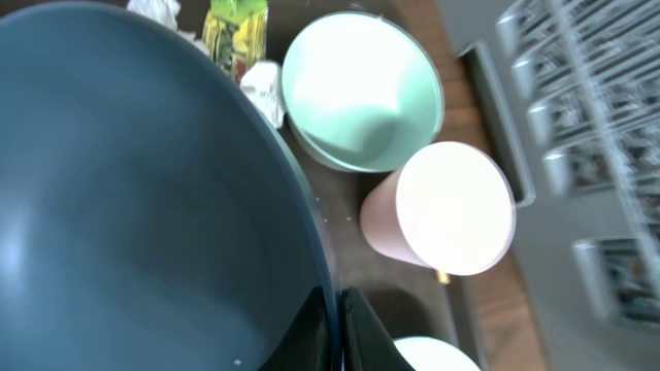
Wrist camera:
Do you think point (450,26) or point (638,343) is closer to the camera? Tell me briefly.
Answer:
Between point (450,26) and point (638,343), the one closer to the camera is point (638,343).
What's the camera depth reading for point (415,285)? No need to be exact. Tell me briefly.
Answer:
Measured from the camera, point (415,285) is 27 centimetres away.
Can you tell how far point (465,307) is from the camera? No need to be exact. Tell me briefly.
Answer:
In camera coordinates, point (465,307) has a depth of 27 centimetres.
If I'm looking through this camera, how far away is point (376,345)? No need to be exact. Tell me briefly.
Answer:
Relative to the camera, point (376,345) sits at a depth of 6 centimetres.
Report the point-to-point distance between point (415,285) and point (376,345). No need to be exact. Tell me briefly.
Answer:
The real-world distance between point (415,285) and point (376,345) is approximately 22 centimetres.
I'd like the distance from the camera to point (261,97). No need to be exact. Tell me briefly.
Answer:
Point (261,97) lies at roughly 22 centimetres from the camera.
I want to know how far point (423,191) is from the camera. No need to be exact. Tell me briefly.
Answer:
The camera is separated from point (423,191) by 19 centimetres.
